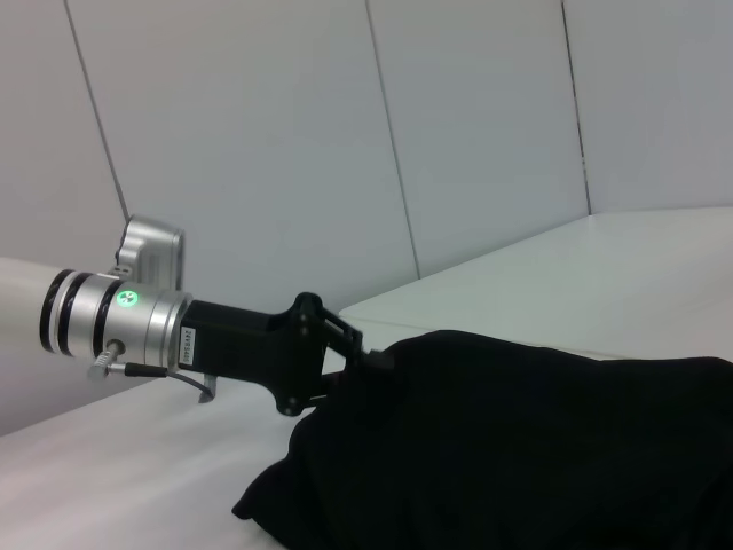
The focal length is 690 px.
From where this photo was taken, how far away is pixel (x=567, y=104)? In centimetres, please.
120.5 cm
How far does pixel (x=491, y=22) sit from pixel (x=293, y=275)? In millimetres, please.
521 mm
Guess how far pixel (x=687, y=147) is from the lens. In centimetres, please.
109.4 cm
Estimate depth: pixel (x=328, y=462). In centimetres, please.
44.5 cm
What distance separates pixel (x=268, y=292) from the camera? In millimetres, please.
920 mm
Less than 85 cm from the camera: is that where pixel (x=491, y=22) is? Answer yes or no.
no
